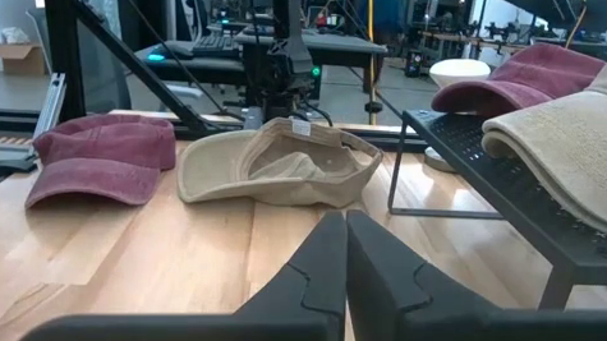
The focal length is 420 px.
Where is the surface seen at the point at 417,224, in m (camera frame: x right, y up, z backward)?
(0.144, -0.068, -0.526)

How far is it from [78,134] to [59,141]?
24mm

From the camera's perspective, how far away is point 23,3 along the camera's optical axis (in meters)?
3.95

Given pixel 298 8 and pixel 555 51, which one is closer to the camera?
pixel 555 51

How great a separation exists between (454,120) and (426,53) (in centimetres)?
443.0

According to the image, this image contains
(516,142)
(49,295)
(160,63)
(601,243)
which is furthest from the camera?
(160,63)

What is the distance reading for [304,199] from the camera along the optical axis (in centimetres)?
53.3

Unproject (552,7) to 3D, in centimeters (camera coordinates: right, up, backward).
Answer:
(27.3, 17.9, -44.1)

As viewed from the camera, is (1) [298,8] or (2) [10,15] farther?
(2) [10,15]

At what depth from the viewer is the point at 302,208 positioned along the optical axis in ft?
1.76

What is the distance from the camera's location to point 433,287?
66 mm

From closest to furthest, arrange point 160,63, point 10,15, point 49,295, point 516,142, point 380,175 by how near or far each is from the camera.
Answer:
point 516,142 < point 49,295 < point 380,175 < point 160,63 < point 10,15

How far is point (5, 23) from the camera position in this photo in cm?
399.3

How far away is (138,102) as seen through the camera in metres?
1.91

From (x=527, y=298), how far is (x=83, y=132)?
21.93 inches

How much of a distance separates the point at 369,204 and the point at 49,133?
43.1 centimetres

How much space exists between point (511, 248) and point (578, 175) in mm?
273

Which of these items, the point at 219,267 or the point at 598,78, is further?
the point at 219,267

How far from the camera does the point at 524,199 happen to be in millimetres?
273

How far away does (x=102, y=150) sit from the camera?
52.7cm

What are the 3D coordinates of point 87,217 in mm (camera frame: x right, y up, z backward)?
(-247, -54, -477)

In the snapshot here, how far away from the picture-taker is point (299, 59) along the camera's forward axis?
702 millimetres

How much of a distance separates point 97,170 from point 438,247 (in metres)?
0.41
